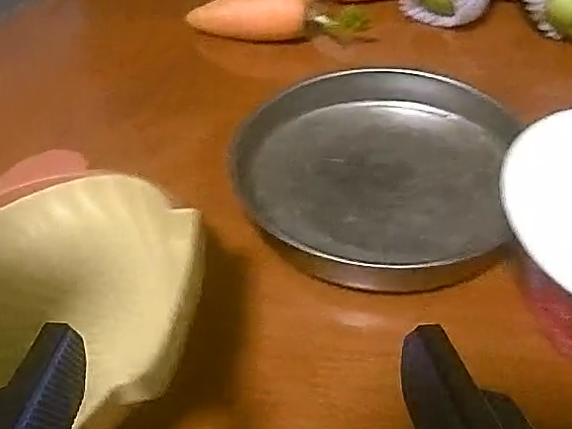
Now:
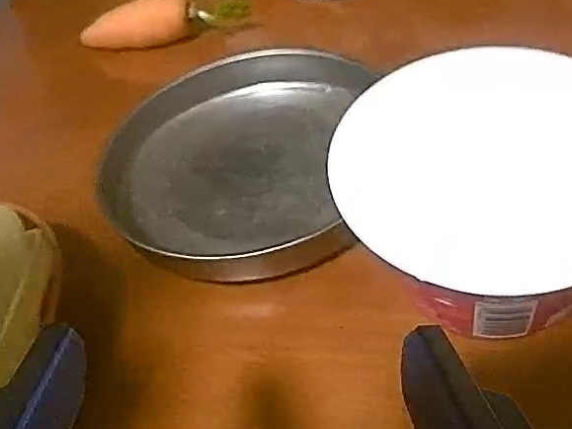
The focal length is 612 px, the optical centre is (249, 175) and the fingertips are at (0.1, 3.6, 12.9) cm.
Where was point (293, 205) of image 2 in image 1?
[425, 226]
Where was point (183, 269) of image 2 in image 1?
[312, 268]
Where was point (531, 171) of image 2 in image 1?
out of view
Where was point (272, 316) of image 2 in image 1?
[394, 329]
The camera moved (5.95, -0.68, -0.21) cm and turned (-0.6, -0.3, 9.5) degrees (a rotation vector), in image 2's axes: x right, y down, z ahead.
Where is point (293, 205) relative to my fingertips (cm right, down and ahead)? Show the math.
In image 1: (425, 226)
Lens distortion: small
Corrected for the turn = (425, 226) rotated by (0.6, 0.3, -9.5) degrees = (434, 190)
Parallax in x = 434 - 293 = 141 px
Pixels from centre = 434 - 249 = 185 px
Depth = (focal length * move right - pixels from centre * move ahead) / parallax = (612 * 5.95 - 185 * (-0.21)) / 141 = (3641.4 - (-38.85)) / 141 = 3680.25 / 141 = 26.1 cm
Right of the camera = (x - centre x) * depth / focal length = (293 - 249) * 26.1 / 612 = 1.9 cm
Down from the camera = (y - centre y) * depth / focal length = (205 - 175) * 26.1 / 612 = 1.3 cm
Offset = (right, down, depth) - fingertips = (1.9, 1.3, 26.1) - (0.1, 3.6, 12.9) = (1.8, -2.3, 13.2) cm
Is that point where the fingertips would close? no
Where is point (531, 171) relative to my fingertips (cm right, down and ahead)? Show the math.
In image 1: out of view, so can't triangulate
Depth by eye ~ 18.0 cm
Right of the camera ~ 9.0 cm
Down from the camera ~ -0.1 cm
Offset = (right, down, depth) - fingertips = (9.0, -0.1, 18.0) - (0.1, 3.6, 12.9) = (8.9, -3.7, 5.1) cm
Is that point where the fingertips would close? no
